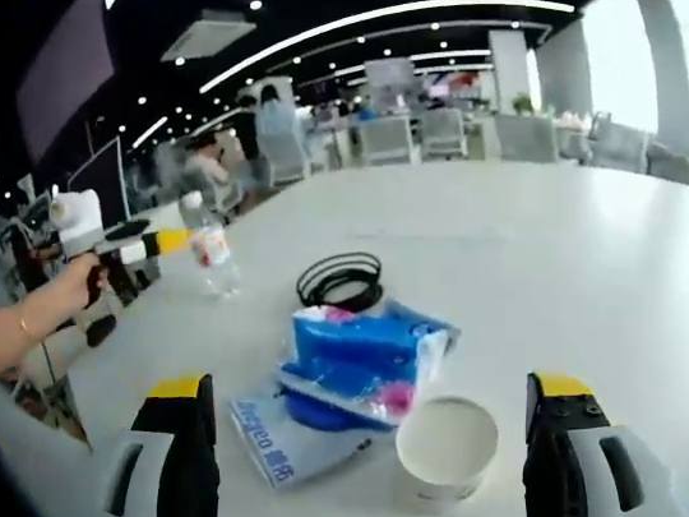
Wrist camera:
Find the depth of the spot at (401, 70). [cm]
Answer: Around 259.8 centimeters.
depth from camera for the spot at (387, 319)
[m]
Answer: Around 0.264 meters.
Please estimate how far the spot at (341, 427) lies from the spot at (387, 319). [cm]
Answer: Around 11.6 centimeters.
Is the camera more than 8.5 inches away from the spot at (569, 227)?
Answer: Yes.
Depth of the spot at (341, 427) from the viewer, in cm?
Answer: Around 18.7 centimeters.
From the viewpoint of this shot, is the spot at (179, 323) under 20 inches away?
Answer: Yes.
